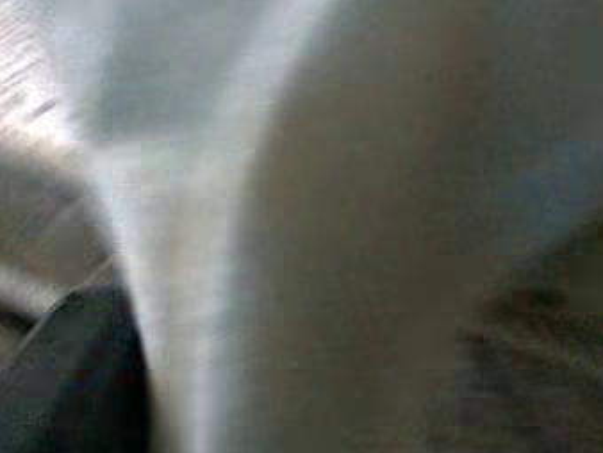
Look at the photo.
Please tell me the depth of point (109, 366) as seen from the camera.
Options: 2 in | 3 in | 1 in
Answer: 3 in
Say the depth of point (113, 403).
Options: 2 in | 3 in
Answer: 3 in
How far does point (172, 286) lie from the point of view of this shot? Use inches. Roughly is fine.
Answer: 3 in
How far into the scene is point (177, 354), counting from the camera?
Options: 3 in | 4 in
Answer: 3 in
